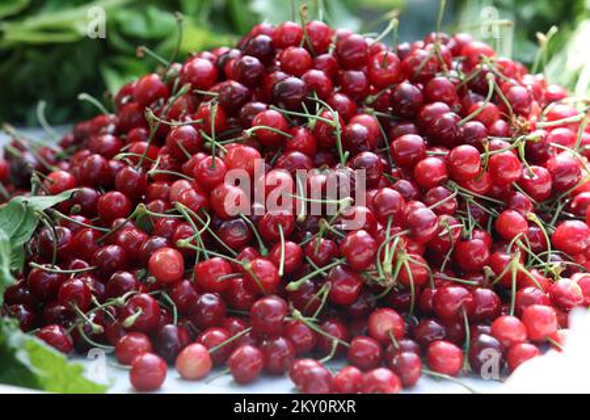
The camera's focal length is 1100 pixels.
(1) I'm curious how wide the cherry at (x=268, y=315) is.
Solution: 2.3 centimeters, roughly.
(2) Need to know how long the cherry stem at (x=62, y=271) is before moving on.
Solution: 3.9 centimeters end to end.
(3) Jaw opening for the red cherry at (x=148, y=372)?
Solution: My estimate is 2.1 centimeters.
(4) Roughly how far is the red cherry at (x=148, y=372) from the green leaf at (x=58, y=370) in the actual scene?
Solution: Looks like 5.0 centimeters.
(5) Estimate how far from the lens the cherry at (x=268, y=315) is.
Solution: The cherry at (x=268, y=315) sits about 61.2 centimeters away.
